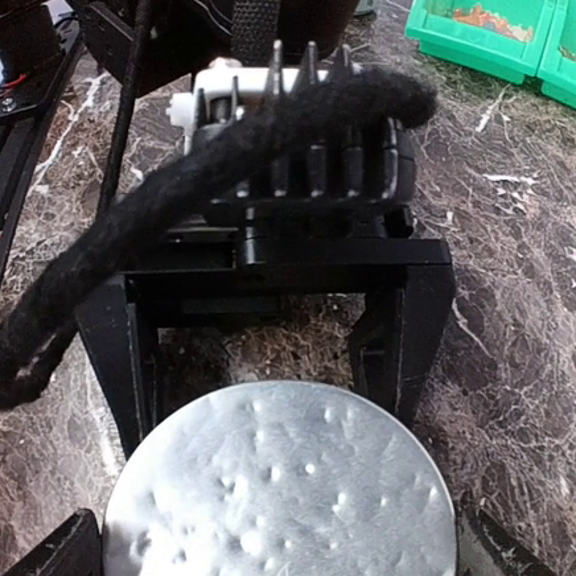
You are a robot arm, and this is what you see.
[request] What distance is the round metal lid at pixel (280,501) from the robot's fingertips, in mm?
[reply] Approximately 10 mm
